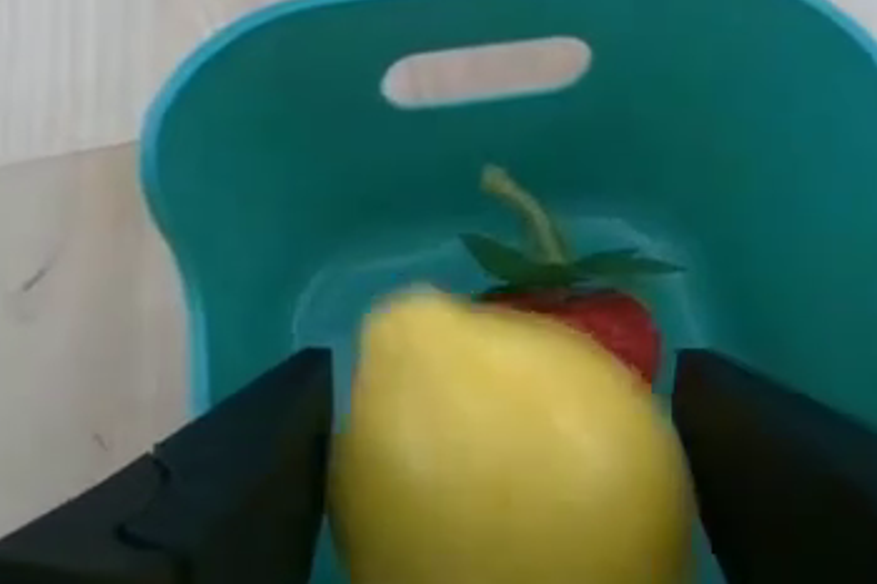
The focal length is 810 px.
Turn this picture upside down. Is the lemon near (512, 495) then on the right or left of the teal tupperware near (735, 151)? Right
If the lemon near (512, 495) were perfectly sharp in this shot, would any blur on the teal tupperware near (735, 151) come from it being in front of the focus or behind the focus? Behind the focus
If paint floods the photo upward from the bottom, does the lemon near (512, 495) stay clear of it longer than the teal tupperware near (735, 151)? No
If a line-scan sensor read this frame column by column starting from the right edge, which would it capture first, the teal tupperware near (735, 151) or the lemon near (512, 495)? The teal tupperware
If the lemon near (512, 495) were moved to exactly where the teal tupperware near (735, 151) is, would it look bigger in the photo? No
